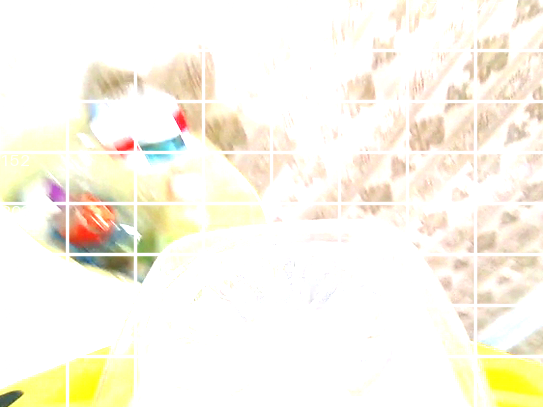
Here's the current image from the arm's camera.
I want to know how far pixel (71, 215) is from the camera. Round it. Estimated at 37 cm.
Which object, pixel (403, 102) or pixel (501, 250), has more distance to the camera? Looks like pixel (501, 250).
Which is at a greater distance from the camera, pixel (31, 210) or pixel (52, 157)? I'd go with pixel (52, 157).
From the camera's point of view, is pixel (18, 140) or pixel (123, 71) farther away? Pixel (123, 71) is more distant.
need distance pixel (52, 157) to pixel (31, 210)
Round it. roughly 8 cm
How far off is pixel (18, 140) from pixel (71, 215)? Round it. approx 8 cm
